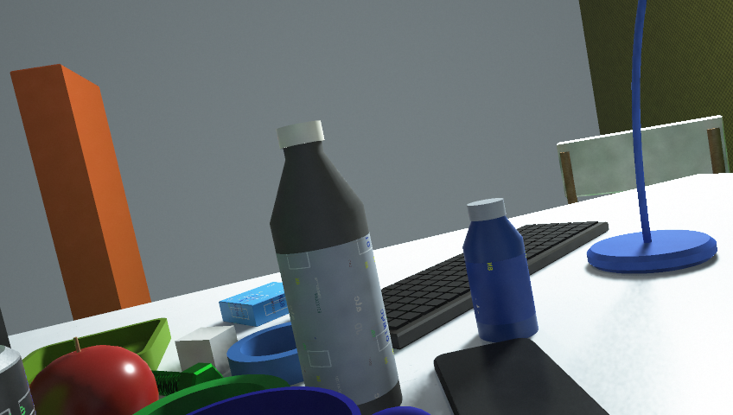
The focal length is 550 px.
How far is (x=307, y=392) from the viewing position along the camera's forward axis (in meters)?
0.223

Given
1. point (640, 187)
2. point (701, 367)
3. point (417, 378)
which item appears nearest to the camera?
point (701, 367)

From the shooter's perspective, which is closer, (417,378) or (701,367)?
(701,367)

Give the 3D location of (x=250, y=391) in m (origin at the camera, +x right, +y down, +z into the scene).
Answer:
(-0.070, 0.111, 0.330)

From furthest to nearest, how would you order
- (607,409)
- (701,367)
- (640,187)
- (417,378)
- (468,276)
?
1. (640,187)
2. (468,276)
3. (417,378)
4. (701,367)
5. (607,409)

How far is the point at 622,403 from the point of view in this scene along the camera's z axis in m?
0.314

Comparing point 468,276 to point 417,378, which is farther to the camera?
point 468,276

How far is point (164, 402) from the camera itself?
0.325 m

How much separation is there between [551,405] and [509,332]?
126mm

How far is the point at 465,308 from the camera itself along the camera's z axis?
1.738 ft

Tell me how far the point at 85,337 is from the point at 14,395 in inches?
19.51

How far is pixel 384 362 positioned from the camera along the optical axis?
355mm

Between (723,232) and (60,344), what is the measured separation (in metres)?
0.784

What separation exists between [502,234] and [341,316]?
0.161m

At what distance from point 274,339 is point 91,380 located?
198 millimetres

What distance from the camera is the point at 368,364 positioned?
1.138ft

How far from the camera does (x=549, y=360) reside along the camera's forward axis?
36.9 centimetres

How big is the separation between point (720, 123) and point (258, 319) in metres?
1.298

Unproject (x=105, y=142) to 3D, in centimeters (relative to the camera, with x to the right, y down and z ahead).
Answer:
(-89.6, -22.4, 187.1)

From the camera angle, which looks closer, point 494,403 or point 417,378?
point 494,403

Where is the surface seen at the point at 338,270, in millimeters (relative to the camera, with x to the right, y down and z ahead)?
(-17, 39, 338)

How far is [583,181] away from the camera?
5.288 ft

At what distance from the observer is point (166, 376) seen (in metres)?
0.447
